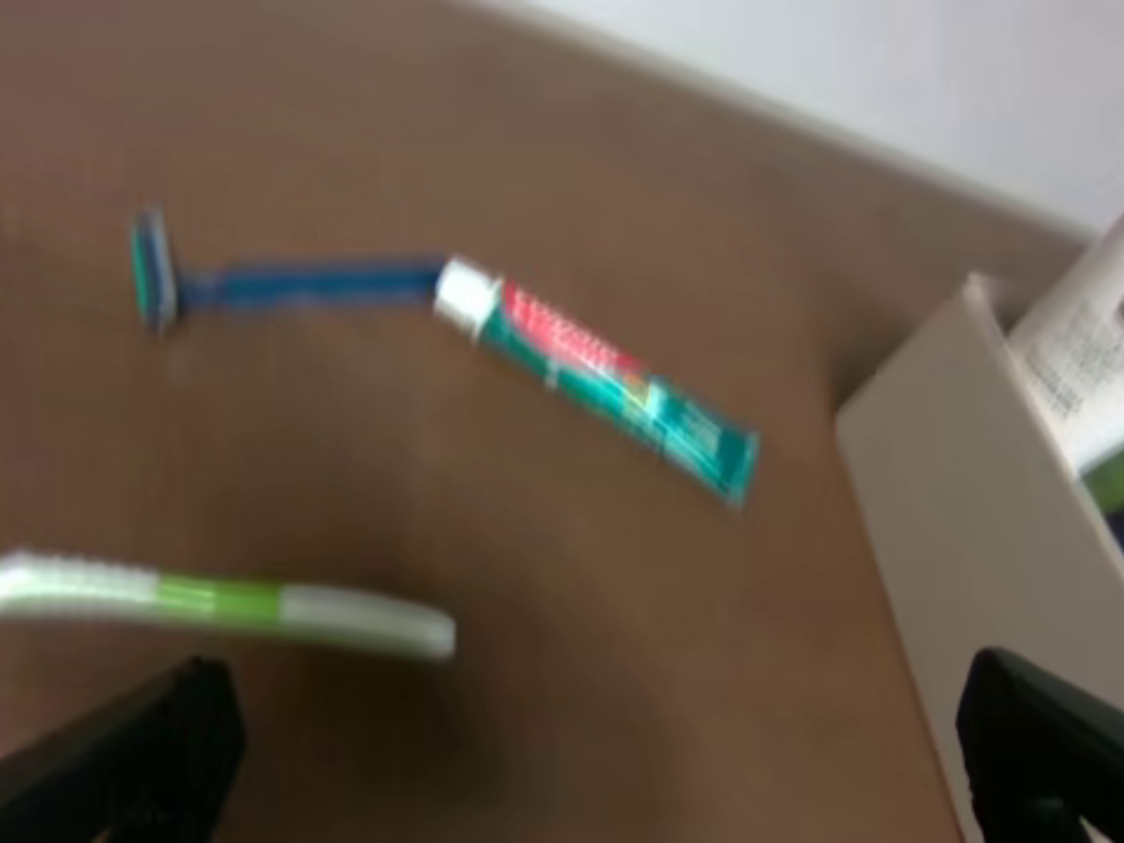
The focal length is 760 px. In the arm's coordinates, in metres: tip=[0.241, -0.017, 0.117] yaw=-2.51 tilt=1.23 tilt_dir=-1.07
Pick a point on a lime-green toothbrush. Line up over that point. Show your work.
Lime-green toothbrush: pixel (26, 584)
Where the gripper would land: below the image
Error right in the image: about -0.108 m
Error up in the image: about 0.063 m
Image right, in the arm's axes = (cos(yaw), sin(yaw)) = (cos(-2.51), sin(-2.51)) = (-0.807, -0.590)
Image up, in the arm's axes = (-sin(yaw), cos(yaw)) = (0.590, -0.807)
Move = error right * image right + error up * image up = -0.108 * (-0.807, -0.590) + 0.063 * (0.590, -0.807) = (0.124, 0.013) m
Goal = tip + move = (0.241, -0.017) + (0.124, 0.013) = (0.365, -0.004) m
Length of the move = sqrt(0.124^2 + 0.013^2) = 0.125 m
Lined up to begin with (within 0.02 m)? 0.125 >= 0.02, so no
